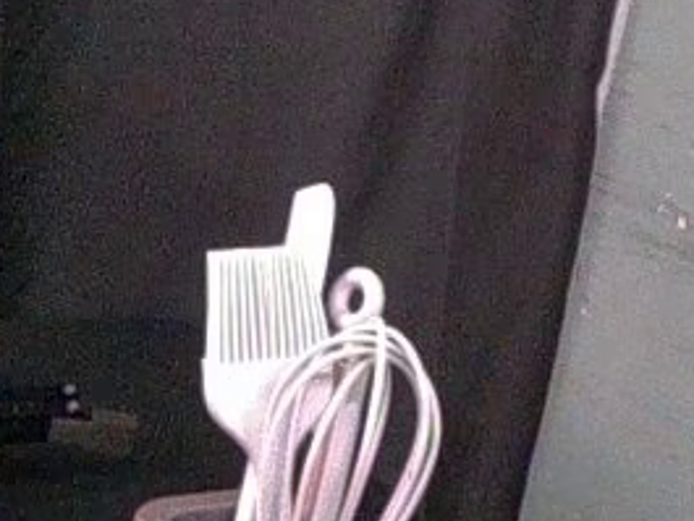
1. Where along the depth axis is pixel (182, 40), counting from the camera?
I'd estimate 32.8 inches.
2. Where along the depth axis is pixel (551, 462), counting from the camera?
I'd estimate 38.9 inches.
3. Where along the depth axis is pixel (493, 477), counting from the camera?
I'd estimate 38.7 inches.
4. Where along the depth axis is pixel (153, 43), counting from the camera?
I'd estimate 32.5 inches.
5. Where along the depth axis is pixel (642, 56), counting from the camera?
I'd estimate 34.7 inches.
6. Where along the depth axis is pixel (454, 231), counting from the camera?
I'd estimate 37.4 inches.
